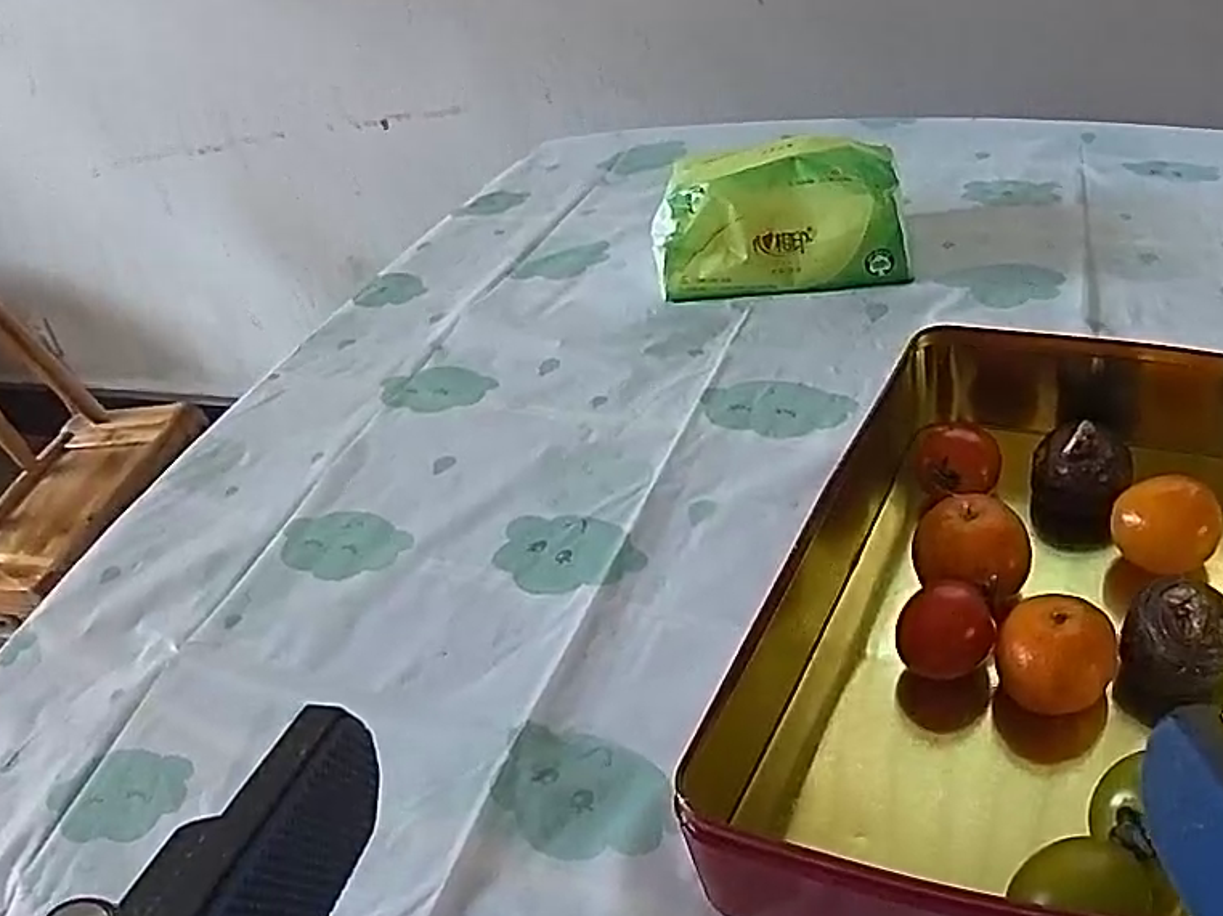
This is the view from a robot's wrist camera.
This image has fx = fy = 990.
- length estimate for the green tissue pack: 0.132 metres
- the green tissue pack - width: 0.084 metres
- the green tomato @ [1072, 875] → the green tissue pack @ [787, 215] length: 0.381 metres
- the green tissue pack-the dark wrinkled fruit @ [1082, 461] closer to camera: The dark wrinkled fruit
